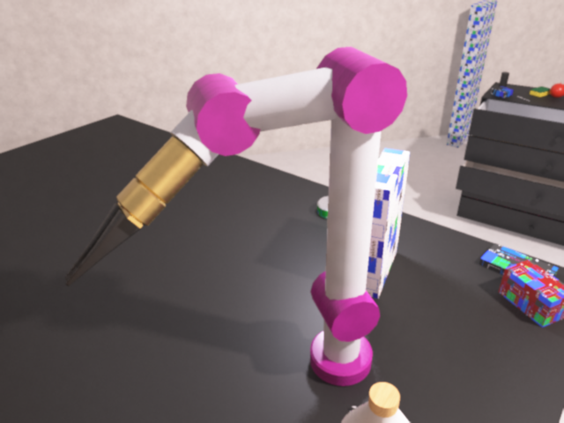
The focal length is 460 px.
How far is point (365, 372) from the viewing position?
2.737ft

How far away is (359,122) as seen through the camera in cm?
57.0

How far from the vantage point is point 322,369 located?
82.8 centimetres

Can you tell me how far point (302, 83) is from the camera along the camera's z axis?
0.58 meters

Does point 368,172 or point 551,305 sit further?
point 551,305

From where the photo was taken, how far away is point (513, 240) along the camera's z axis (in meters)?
2.54

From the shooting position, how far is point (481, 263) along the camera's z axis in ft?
3.64

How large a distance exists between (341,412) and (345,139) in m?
0.48

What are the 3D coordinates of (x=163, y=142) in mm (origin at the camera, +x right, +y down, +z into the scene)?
(-472, -276, 1814)

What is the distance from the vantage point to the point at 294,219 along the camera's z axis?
4.298 feet

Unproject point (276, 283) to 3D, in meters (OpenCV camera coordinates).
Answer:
(-0.014, 0.170, 1.079)

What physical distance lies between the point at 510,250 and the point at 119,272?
97.1 centimetres

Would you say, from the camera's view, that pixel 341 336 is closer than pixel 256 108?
No

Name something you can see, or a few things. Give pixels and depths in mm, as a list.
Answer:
- box (386, 217): 909 mm

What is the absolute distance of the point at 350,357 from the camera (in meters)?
0.83

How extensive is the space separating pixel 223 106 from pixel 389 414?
410 mm

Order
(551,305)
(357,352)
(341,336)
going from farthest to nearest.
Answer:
1. (551,305)
2. (357,352)
3. (341,336)

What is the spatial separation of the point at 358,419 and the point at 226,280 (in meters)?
0.65
